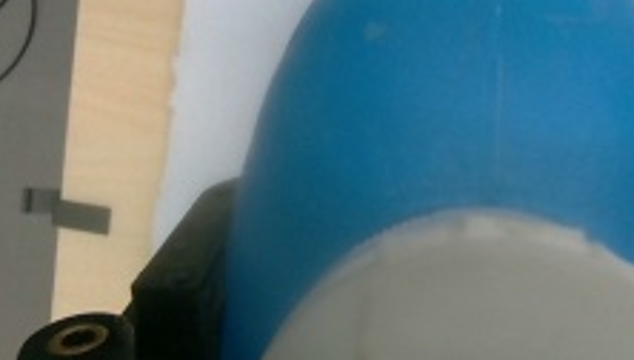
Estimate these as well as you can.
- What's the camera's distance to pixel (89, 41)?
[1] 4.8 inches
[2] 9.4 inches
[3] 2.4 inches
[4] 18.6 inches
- 4
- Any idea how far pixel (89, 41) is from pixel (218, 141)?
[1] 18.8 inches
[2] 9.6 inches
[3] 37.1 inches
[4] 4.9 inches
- 4
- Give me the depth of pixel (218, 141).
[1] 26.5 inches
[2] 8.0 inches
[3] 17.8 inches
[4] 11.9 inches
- 3
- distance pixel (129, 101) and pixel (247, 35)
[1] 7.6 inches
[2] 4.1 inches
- 2
